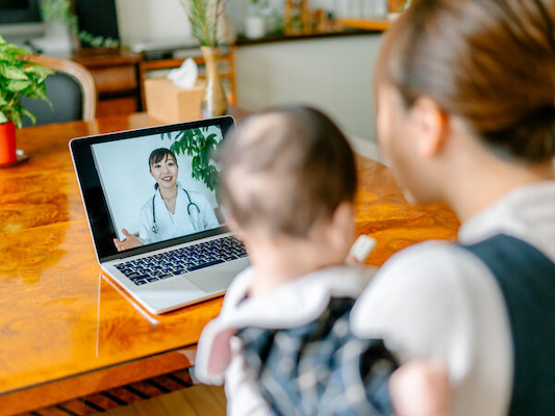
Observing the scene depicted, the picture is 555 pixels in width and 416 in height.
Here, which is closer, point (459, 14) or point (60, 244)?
point (459, 14)

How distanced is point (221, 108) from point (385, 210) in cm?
86

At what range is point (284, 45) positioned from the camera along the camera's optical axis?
4.21 m

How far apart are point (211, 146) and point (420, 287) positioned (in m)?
0.74

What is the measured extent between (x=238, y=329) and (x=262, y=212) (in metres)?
0.15

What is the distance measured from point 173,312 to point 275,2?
3.70 metres

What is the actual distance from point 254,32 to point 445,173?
11.8 feet

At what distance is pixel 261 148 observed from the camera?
0.71m

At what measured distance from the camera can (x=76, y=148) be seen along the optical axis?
45.5 inches

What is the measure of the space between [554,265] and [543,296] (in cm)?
4

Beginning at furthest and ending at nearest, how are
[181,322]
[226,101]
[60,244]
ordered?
1. [226,101]
2. [60,244]
3. [181,322]

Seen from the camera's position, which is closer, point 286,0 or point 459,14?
point 459,14

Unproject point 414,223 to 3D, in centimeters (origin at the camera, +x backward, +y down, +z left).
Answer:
(-132, 3, -28)

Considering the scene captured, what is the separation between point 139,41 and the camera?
161 inches

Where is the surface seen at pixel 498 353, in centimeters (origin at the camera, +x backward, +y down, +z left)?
(-60, 13, -20)

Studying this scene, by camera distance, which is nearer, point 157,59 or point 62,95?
point 62,95

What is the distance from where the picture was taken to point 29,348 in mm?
902

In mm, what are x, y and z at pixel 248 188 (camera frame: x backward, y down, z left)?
(-722, -21, 32)

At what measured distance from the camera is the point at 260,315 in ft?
2.37

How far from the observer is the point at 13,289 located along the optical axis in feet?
3.53

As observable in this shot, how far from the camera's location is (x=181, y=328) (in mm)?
949

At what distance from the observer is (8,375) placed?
844 millimetres

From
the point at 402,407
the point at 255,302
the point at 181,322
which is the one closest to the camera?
the point at 402,407
